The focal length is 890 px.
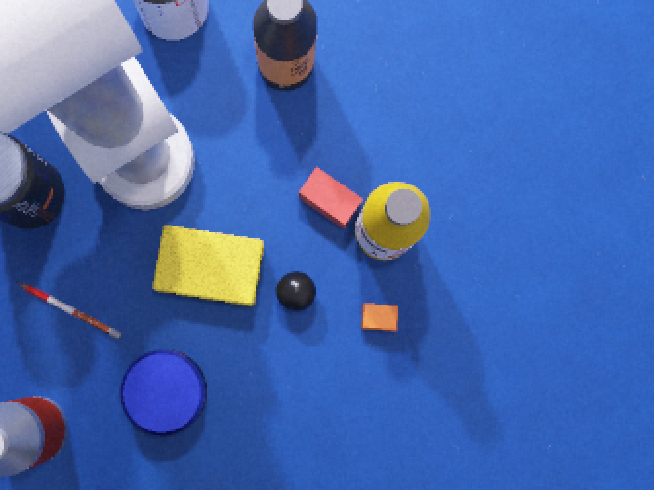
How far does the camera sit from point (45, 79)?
0.436 m

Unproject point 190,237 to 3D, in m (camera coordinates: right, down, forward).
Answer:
(-0.138, -0.008, 0.888)

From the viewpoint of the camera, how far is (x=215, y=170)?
0.931m

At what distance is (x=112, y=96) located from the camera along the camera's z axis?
0.570m

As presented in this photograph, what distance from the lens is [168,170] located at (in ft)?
2.933

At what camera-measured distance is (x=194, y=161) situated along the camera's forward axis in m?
0.923

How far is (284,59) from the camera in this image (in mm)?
842

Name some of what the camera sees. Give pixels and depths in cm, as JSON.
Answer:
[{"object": "block", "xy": [379, 317], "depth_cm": 90.0}, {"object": "bottle", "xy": [393, 221], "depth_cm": 77.4}]

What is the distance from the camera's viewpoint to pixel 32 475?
2.910ft

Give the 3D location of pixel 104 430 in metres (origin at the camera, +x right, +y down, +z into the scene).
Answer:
(-0.230, 0.191, 0.895)

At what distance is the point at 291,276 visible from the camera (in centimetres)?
88.8
